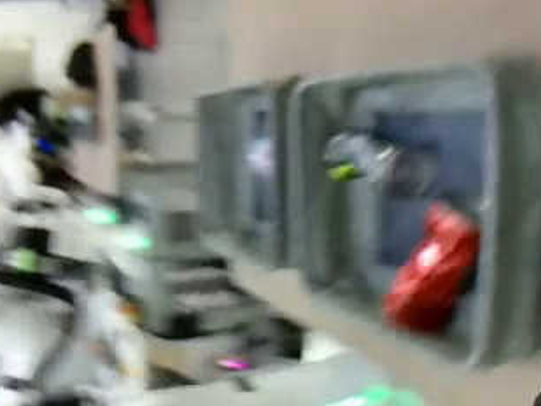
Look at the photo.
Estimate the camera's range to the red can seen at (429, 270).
I'd estimate 50.5cm.

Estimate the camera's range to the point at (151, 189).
I'd estimate 236.8cm.

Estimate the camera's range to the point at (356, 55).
I'd estimate 68.4cm.

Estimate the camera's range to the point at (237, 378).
I'd estimate 95.0cm.

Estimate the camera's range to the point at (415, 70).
I'd estimate 46.2cm.

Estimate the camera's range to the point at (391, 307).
I'd estimate 54.6cm.

